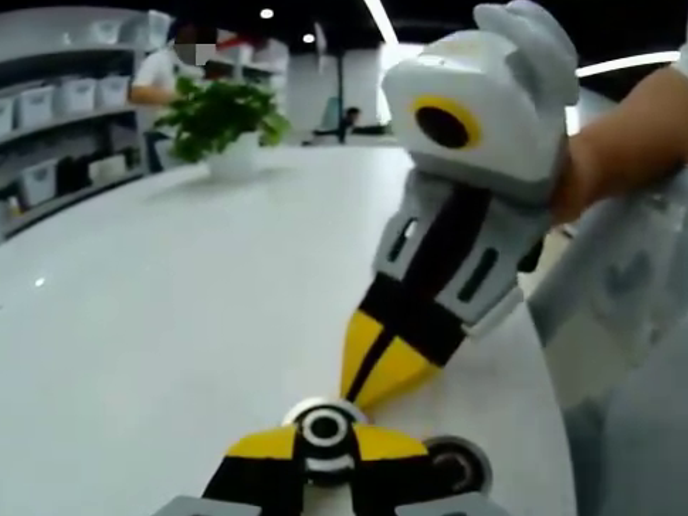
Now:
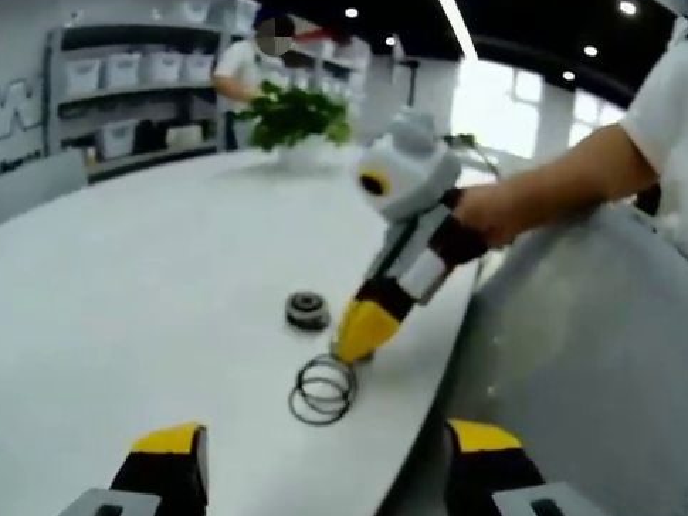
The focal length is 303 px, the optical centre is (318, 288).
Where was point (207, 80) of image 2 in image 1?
[125, 102]
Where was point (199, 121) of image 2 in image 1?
[121, 150]
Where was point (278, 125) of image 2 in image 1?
[203, 127]
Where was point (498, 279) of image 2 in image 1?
[563, 280]
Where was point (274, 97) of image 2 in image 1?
[194, 96]
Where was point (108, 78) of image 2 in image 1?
[21, 117]
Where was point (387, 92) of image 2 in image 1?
[315, 86]
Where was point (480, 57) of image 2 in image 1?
[400, 41]
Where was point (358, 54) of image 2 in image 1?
[276, 56]
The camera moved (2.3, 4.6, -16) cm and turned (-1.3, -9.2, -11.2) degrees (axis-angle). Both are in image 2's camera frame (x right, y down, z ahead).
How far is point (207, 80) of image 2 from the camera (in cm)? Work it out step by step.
Match in image 1: (125, 102)
Lens distortion: too large to triangulate
Estimated depth ~ 188.4 cm
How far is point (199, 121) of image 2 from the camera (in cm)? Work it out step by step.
Match in image 1: (121, 150)
Lens distortion: too large to triangulate
Estimated depth ~ 249.1 cm
